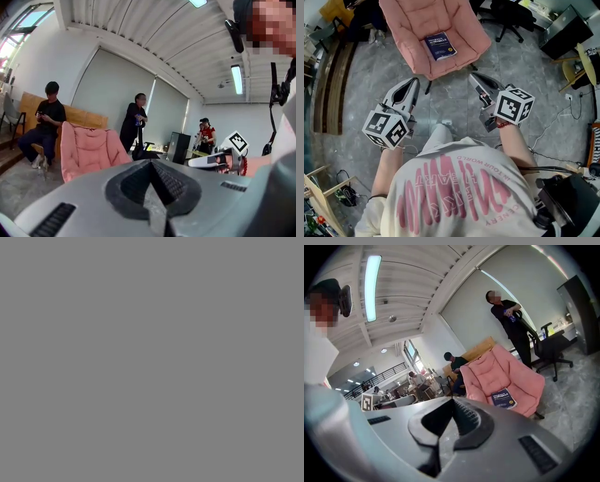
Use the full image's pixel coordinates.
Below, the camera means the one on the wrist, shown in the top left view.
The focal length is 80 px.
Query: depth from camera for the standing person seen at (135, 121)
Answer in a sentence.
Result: The camera is separated from the standing person seen at (135, 121) by 4.7 ft.
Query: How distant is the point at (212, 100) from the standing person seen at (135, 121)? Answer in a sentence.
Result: The estimated distance from the point at (212, 100) to the standing person seen at (135, 121) is 10.6 ft.
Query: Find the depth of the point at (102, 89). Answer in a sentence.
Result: The distance between the lens and the point at (102, 89) is 5.1 ft.
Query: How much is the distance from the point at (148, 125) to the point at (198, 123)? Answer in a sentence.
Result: In the real scene, the point at (148, 125) and the point at (198, 123) are separated by 7.2 ft, point to point.
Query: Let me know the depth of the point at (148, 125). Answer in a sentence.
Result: The camera sees the point at (148, 125) at a depth of 6.9 ft.
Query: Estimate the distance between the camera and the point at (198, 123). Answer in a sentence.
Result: Looking through the camera, the point at (198, 123) is about 9.7 ft away.
